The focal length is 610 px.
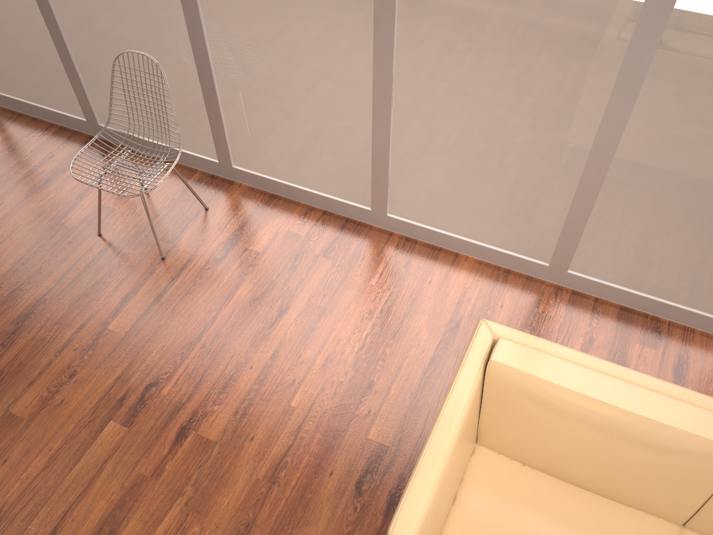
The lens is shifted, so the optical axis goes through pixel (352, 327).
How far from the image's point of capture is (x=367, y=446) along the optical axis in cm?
276

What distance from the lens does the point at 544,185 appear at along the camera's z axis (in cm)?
287

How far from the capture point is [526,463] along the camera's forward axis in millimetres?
2257

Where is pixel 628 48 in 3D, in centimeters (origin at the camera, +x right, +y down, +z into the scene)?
(102, -102, 226)

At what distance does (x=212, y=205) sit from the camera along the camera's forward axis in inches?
146

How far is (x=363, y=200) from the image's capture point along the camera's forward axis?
11.4 feet

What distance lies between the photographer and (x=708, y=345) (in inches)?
120

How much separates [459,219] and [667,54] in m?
1.25

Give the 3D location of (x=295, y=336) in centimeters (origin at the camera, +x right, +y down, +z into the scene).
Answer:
(-29, 5, 313)

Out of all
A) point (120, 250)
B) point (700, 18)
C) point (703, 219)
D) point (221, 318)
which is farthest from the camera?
point (120, 250)

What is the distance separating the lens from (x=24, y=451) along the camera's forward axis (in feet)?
9.09

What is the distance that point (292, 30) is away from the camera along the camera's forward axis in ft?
9.29

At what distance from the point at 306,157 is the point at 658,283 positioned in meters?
1.93

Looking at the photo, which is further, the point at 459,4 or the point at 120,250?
the point at 120,250

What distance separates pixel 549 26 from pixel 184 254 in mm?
2174

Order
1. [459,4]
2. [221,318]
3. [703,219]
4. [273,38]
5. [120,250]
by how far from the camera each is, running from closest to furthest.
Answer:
[459,4] → [703,219] → [273,38] → [221,318] → [120,250]

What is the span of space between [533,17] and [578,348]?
1539mm

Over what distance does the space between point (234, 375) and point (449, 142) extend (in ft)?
4.99

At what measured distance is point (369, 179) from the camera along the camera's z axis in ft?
10.9

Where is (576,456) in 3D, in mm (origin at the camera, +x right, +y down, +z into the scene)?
(765, 440, 2091)

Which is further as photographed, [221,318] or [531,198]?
[221,318]

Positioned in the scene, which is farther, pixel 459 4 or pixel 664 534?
pixel 459 4

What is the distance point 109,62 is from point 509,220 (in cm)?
243
